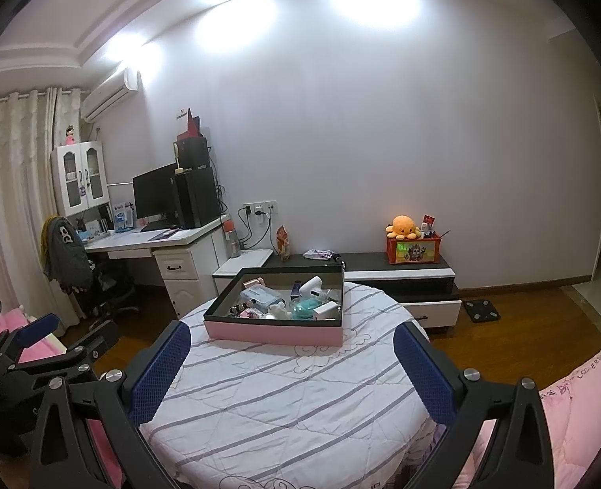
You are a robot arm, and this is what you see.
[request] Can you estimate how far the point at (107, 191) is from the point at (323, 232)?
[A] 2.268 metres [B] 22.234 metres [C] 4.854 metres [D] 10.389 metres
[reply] A
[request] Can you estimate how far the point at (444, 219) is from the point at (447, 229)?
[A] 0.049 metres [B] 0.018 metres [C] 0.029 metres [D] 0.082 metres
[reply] D
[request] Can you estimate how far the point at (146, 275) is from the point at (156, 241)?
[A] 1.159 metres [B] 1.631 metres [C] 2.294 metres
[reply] A
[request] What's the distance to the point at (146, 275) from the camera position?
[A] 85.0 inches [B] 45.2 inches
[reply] A
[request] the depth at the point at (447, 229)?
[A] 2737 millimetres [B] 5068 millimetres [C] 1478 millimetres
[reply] C
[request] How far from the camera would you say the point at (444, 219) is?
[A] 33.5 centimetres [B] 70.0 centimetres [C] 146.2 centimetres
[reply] C
